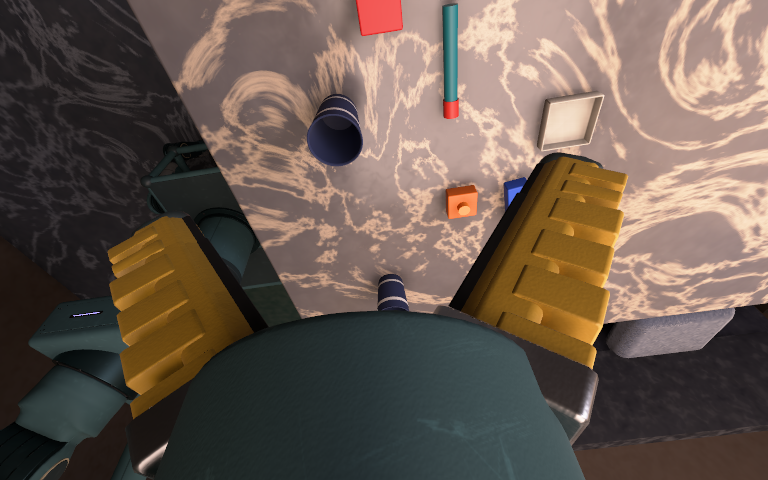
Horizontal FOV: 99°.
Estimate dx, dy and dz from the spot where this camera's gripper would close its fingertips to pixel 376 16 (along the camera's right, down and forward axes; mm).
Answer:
(-4, -297, 332)

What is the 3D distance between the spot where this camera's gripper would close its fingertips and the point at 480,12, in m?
0.508

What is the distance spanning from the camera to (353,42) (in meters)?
0.497

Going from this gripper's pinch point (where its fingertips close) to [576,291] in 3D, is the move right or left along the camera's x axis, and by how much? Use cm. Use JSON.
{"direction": "right", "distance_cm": 4.4}

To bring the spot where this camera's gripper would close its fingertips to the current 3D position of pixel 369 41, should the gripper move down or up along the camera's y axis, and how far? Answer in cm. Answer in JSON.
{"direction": "up", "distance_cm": 29.1}

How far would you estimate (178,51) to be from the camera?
0.492 meters

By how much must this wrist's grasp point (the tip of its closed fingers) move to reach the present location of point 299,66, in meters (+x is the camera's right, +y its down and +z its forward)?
(-0.125, -0.263, 0.397)

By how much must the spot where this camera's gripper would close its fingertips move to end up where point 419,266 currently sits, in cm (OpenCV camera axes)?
(9.7, 7.5, 72.4)

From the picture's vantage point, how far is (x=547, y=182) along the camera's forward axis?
0.299ft

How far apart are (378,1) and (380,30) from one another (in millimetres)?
33

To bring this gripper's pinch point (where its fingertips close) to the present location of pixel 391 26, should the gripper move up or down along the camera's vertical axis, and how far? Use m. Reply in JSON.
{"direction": "up", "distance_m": 0.289}

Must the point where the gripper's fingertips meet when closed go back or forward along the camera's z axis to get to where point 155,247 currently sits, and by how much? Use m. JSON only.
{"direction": "back", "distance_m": 0.024}

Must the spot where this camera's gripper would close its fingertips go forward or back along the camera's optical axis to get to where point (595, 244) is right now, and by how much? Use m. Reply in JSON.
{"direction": "back", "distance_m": 0.046}

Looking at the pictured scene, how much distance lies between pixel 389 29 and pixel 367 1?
0.044m

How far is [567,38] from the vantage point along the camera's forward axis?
51.0 cm

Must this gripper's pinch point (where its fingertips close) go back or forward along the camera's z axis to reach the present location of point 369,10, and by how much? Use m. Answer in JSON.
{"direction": "forward", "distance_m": 0.327}

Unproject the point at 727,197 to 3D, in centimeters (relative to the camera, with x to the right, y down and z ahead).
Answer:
(77.4, -9.6, 74.5)

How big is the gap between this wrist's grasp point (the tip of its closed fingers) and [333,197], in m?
0.581

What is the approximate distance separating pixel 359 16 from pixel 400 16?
5.6 centimetres

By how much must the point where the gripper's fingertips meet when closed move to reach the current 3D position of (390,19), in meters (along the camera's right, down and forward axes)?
(0.015, -0.295, 0.335)
